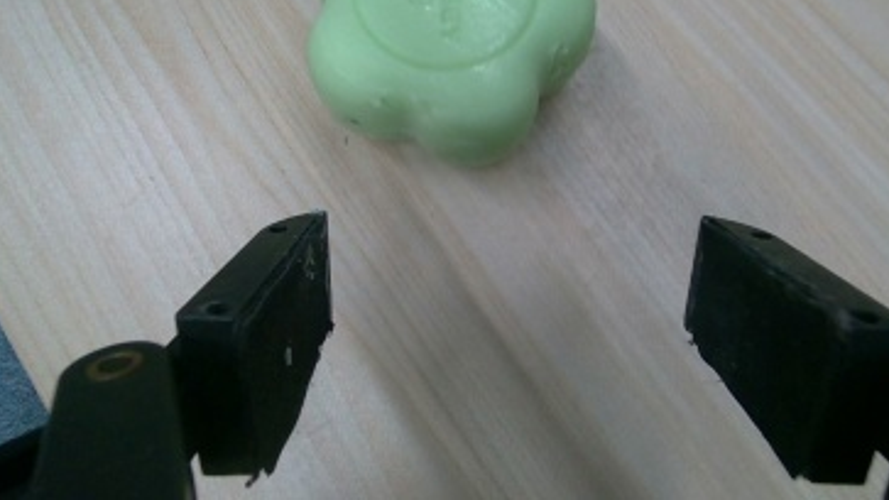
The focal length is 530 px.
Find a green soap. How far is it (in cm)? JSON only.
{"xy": [451, 33], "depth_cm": 10.7}
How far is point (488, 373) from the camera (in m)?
0.132
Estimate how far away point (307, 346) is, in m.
0.085
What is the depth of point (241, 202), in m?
0.137
